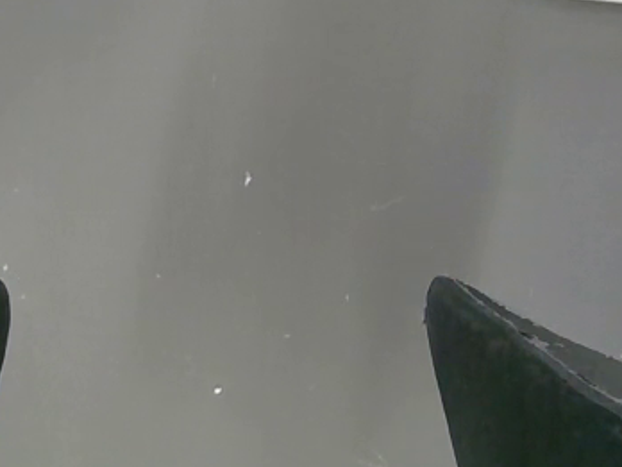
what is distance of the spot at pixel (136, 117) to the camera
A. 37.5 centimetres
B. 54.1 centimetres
A.

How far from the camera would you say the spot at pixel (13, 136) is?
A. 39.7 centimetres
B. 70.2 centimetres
A.

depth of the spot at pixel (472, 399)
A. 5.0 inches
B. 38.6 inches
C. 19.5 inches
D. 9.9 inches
A.

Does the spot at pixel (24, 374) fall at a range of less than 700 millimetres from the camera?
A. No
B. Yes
B.

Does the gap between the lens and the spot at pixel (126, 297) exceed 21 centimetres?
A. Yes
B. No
A.

